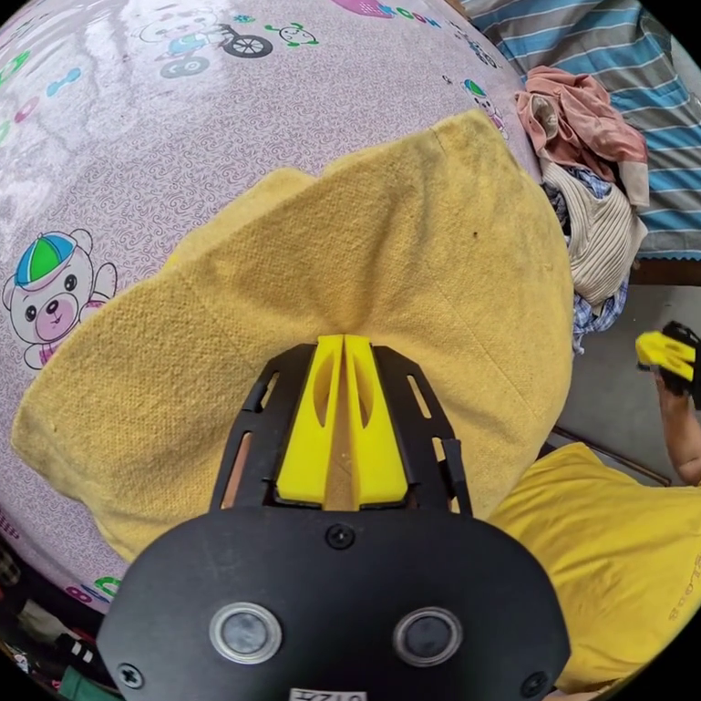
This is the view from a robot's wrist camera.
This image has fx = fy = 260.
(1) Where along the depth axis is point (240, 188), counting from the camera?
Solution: 20.1cm.
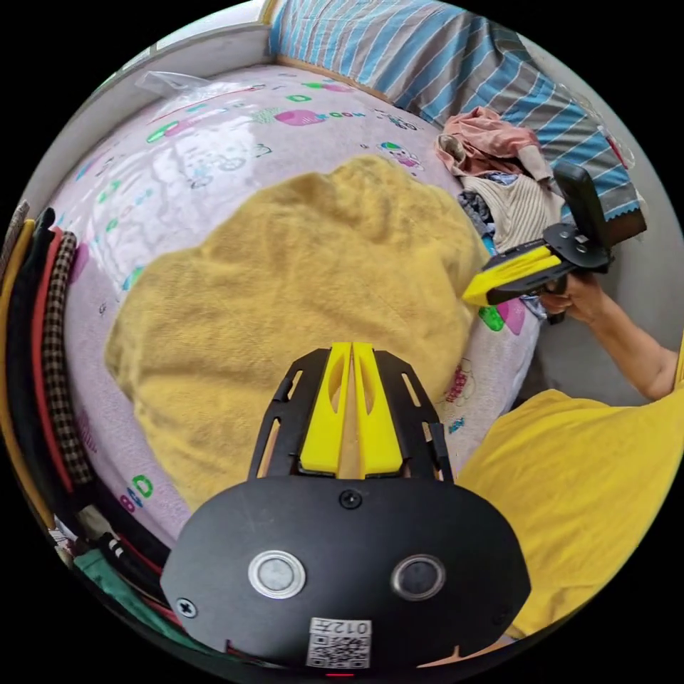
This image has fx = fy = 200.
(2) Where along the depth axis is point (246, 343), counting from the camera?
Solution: 21.2cm.
